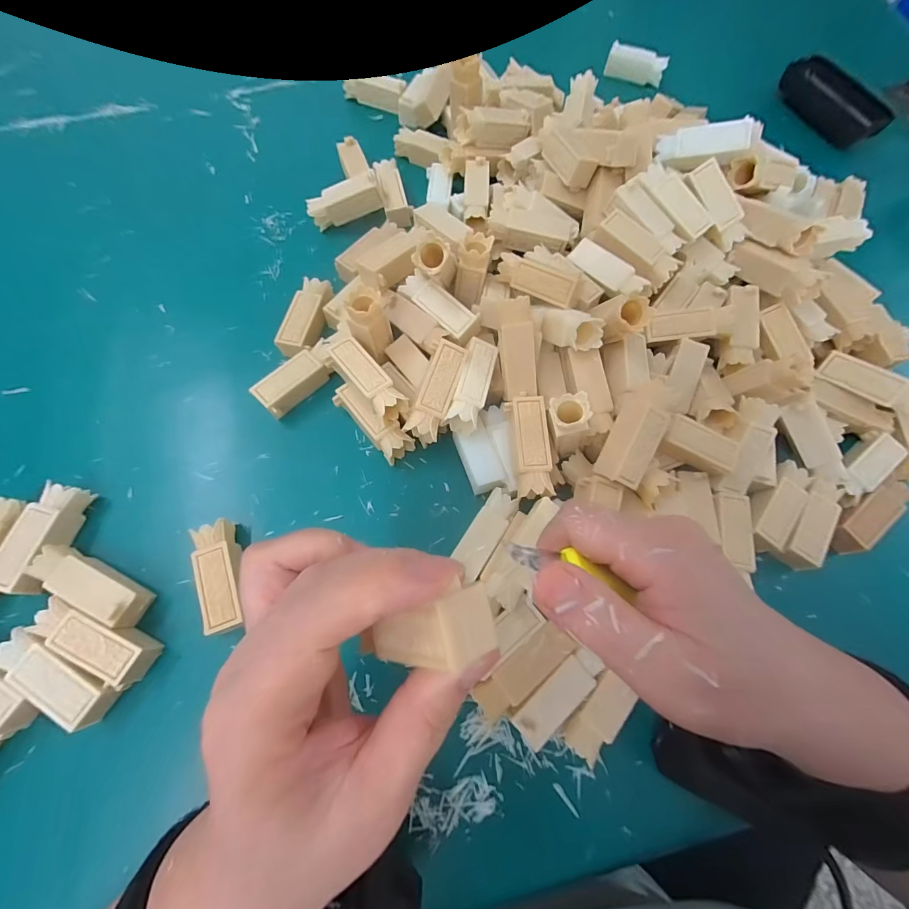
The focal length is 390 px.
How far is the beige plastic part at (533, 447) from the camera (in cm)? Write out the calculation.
Endpoints: (524, 396), (538, 496)
Real size ≈ 6.3 cm
Size in pixels = sqrt((538 - 524)^2 + (496 - 396)^2) = 101 px
Depth = focal length * real size / size in pixels = 390 * 6.3 / 101 = 24.3 cm
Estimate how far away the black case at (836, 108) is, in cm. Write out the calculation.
Endpoints: (787, 66), (874, 136)
Real size ≈ 11.6 cm
Size in pixels = sqrt((874 - 787)^2 + (136 - 66)^2) = 112 px
Depth = focal length * real size / size in pixels = 390 * 11.6 / 112 = 40.4 cm
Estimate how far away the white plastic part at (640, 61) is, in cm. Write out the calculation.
Endpoints: (608, 53), (667, 68)
Real size ≈ 6.4 cm
Size in pixels = sqrt((667 - 608)^2 + (68 - 53)^2) = 61 px
Depth = focal length * real size / size in pixels = 390 * 6.4 / 61 = 40.9 cm
